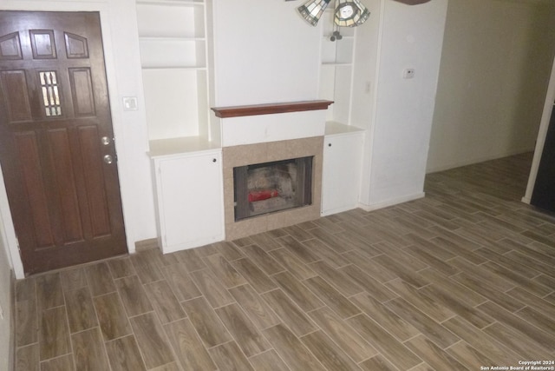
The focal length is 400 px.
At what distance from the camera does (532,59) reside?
6430mm

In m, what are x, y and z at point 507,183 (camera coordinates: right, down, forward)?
(3.14, -0.02, 5.46)

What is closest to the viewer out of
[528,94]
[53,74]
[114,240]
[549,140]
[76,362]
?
[76,362]

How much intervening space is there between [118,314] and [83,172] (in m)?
1.19

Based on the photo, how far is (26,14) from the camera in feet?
9.10

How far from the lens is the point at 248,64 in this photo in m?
3.59

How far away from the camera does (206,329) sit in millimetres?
2643

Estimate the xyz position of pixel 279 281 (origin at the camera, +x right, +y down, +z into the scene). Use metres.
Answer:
(0.02, 0.76, 3.19)

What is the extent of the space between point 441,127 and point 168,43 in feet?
13.1

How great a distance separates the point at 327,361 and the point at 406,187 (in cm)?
287

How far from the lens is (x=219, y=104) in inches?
141

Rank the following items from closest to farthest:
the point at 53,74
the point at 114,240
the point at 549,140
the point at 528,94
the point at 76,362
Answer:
the point at 76,362 < the point at 53,74 < the point at 114,240 < the point at 549,140 < the point at 528,94

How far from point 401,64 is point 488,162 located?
3241 millimetres

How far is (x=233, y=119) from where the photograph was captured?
354 centimetres

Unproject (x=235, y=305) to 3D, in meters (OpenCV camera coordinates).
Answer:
(-0.30, 0.86, 2.89)

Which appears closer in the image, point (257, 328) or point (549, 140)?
point (257, 328)

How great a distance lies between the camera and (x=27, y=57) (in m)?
2.84

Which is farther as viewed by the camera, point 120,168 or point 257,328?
point 120,168

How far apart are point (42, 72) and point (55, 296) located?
164 cm

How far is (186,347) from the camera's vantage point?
248 centimetres

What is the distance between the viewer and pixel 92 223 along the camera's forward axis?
339cm

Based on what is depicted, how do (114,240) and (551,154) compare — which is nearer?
(114,240)

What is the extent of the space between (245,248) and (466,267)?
6.33 ft
